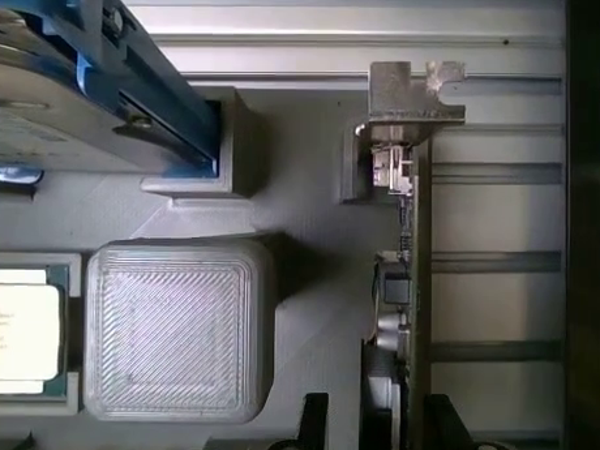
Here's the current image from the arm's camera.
Prompt: Give me the depth of the gpu at x=418, y=285.
A) 13.7 cm
B) 6.3 cm
C) 2.9 cm
D) 1.3 cm
Response: A

Prompt: Distance between the gray holder at x=299, y=195 and the gpu at x=418, y=285 please
A) 4.8 cm
B) 9.4 cm
Response: B

Prompt: Does the camera see pixel x=519, y=11 at a greater distance than the blue-framed hard drive at x=25, y=90?
A) No
B) Yes
Response: B

